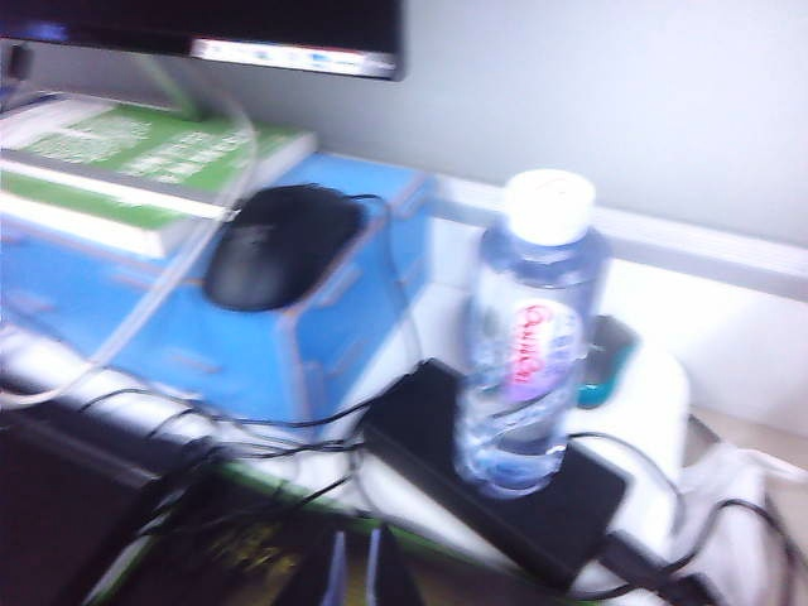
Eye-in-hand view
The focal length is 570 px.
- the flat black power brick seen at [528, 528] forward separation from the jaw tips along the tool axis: 14.5 centimetres
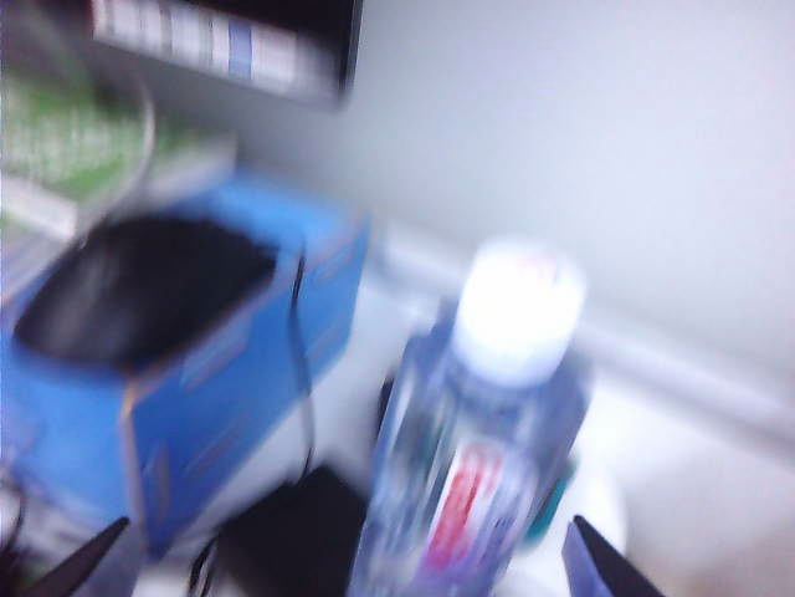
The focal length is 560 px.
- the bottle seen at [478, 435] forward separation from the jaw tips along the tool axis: 5.2 centimetres
